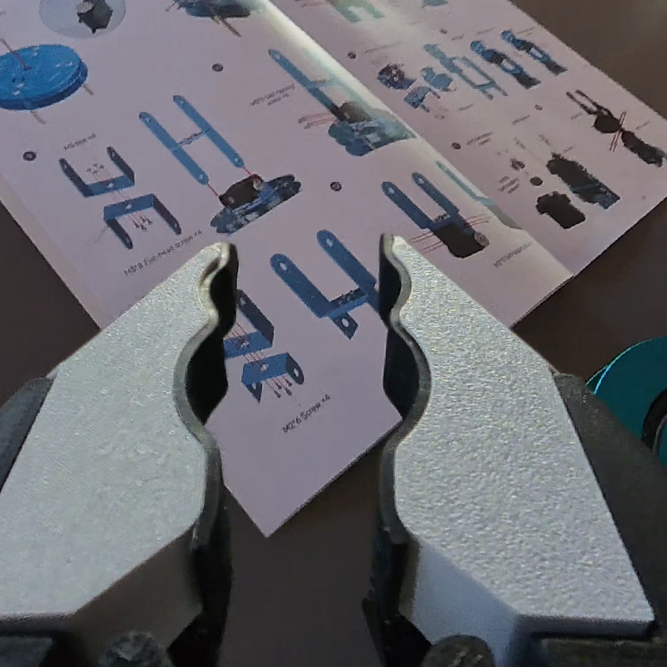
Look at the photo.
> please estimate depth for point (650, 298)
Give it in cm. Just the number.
33.2
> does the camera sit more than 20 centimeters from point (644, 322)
Yes.
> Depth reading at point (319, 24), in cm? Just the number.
37.5
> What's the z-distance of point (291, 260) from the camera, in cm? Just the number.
25.6
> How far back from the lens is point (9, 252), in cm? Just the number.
23.0
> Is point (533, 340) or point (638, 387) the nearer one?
point (638, 387)
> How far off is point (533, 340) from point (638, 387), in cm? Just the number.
10.5
